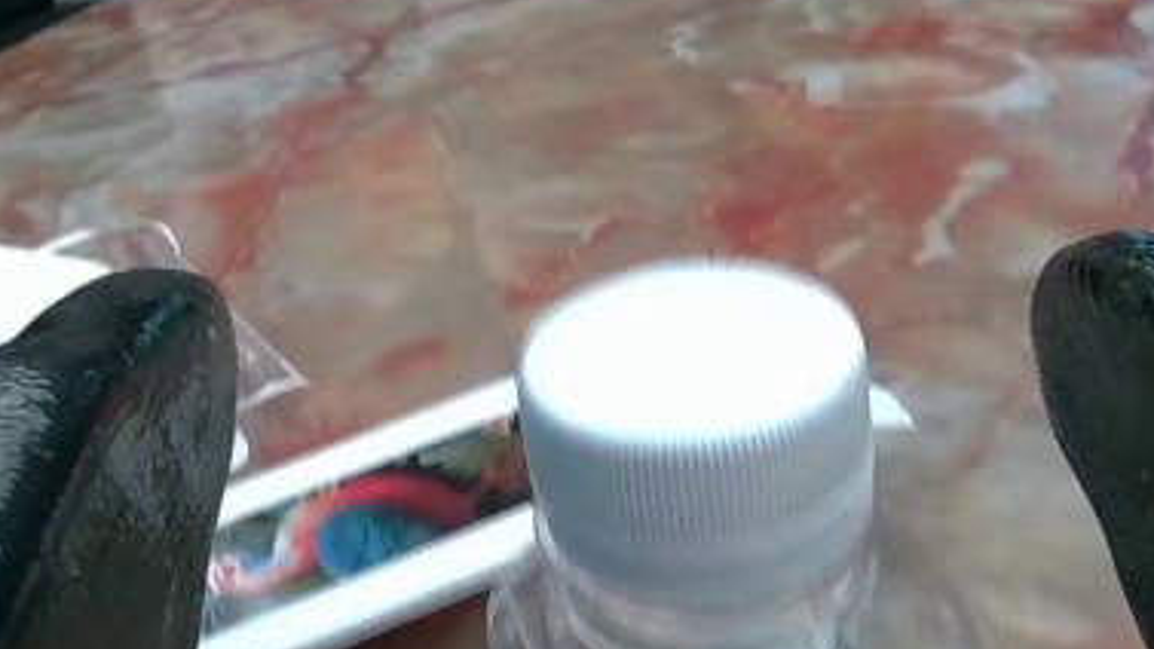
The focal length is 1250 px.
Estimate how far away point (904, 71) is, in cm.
51.9
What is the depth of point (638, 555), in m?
0.100
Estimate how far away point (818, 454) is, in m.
0.096
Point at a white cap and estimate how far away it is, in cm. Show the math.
Location: (696, 390)
Edges: (525, 443), (870, 424)
Span in pixels = √((870 − 525)² + (443 − 424)²) = 346 px
Physical span ≈ 2.8 cm
Depth = focal length × physical span / span in pixels = 1250 × 2.8 / 346 = 10.1 cm
